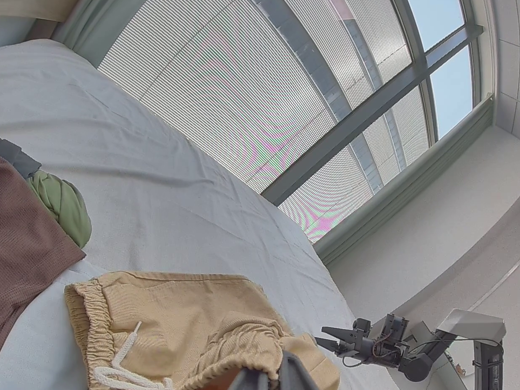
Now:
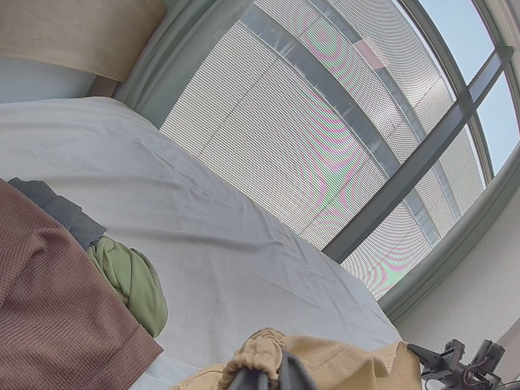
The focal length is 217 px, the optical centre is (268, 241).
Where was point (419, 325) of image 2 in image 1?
[351, 268]
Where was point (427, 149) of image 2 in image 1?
[374, 103]
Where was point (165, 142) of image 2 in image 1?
[102, 82]
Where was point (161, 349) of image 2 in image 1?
[84, 254]
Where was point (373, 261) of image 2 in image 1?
[310, 202]
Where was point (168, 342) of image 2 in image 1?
[92, 254]
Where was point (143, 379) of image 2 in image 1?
[68, 273]
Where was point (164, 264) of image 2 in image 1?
[92, 194]
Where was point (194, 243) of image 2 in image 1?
[121, 177]
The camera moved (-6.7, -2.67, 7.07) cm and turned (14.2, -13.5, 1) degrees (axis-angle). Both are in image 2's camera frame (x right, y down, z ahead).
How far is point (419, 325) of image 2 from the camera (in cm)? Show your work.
In image 1: (351, 268)
Lens distortion: too large to triangulate
Depth by eye ≈ 173.2 cm
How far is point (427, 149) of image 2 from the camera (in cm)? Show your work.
In image 1: (374, 103)
Lens distortion: too large to triangulate
Depth by eye ≈ 126.5 cm
